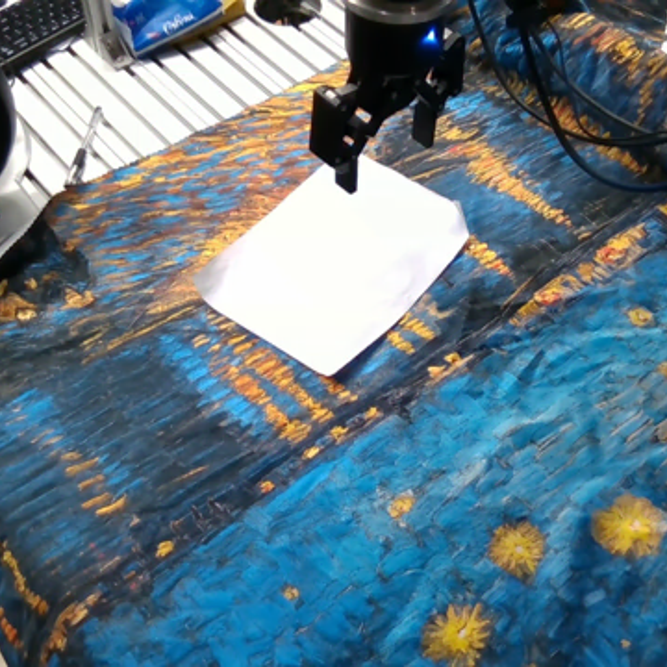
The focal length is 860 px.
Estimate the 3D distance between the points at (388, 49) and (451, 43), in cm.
9.4
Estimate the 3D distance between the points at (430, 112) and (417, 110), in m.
0.016
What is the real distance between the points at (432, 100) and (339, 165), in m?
0.094
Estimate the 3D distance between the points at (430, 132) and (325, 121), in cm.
12.9
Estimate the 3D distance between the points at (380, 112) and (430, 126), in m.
0.087
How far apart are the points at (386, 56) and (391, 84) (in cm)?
4.1
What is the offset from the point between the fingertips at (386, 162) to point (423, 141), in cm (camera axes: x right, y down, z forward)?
3.3, -2.1, 1.6
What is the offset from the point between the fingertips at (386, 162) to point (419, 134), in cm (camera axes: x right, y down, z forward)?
3.0, -2.7, 1.4
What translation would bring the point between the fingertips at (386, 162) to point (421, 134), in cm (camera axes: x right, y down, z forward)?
3.1, -2.7, 1.2
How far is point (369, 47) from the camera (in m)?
0.617
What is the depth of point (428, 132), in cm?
74.5
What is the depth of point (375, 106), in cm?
66.3
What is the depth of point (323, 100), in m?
0.640
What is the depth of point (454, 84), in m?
0.718
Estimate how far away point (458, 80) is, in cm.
71.8
